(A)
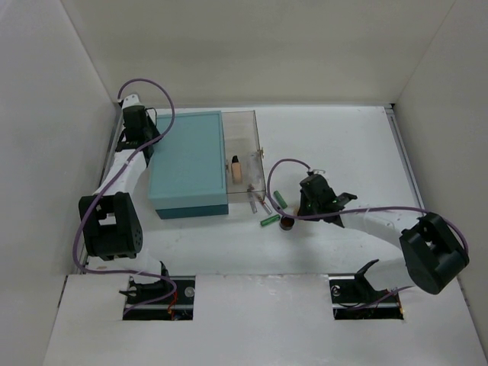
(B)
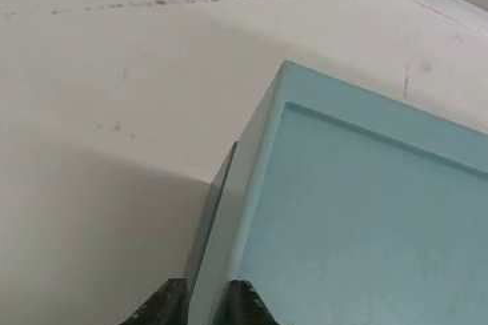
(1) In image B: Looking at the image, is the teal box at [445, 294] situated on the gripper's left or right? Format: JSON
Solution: {"value": "right"}
